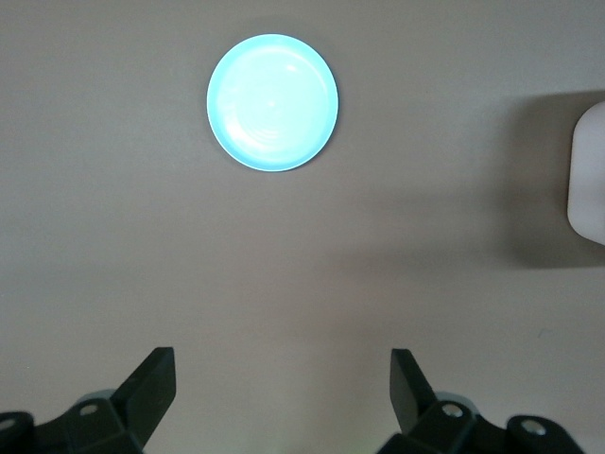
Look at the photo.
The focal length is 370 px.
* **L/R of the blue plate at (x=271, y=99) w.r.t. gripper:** Left.
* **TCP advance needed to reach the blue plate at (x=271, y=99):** 0.386 metres.
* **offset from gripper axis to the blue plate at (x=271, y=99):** Left by 0.039 metres / up by 0.219 metres.
